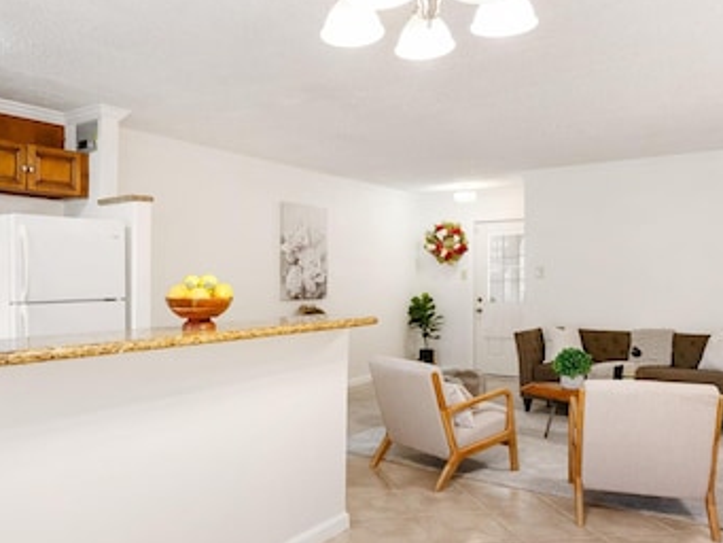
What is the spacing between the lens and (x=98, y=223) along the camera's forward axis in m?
4.07

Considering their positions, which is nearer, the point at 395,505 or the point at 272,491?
the point at 272,491

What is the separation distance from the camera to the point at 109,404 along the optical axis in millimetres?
2260

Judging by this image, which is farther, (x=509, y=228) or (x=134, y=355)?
(x=509, y=228)

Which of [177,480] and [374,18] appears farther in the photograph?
[177,480]

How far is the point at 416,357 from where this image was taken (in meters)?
9.10

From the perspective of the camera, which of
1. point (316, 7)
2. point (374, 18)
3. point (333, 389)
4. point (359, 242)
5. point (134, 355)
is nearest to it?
point (374, 18)

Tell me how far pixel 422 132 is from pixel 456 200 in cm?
341

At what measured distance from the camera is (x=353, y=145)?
231 inches

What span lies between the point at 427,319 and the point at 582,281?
91.4 inches

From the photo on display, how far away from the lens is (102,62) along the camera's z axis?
3.53 metres

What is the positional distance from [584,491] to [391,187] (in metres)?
5.17

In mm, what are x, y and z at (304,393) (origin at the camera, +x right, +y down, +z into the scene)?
(-287, 593, 3231)

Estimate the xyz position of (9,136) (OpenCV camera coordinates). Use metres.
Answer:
(-2.32, -0.89, 4.19)

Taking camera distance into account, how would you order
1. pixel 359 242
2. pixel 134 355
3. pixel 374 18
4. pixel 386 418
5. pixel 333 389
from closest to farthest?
pixel 374 18 → pixel 134 355 → pixel 333 389 → pixel 386 418 → pixel 359 242

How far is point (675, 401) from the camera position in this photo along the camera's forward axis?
3504mm

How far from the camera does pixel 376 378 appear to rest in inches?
174

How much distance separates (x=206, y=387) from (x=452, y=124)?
321 cm

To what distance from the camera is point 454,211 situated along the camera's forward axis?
29.8 ft

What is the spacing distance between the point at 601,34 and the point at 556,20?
34cm

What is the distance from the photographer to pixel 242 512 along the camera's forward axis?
285 centimetres

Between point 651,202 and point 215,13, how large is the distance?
17.4 ft

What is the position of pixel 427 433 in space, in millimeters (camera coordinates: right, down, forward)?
(405, 1034, 4304)
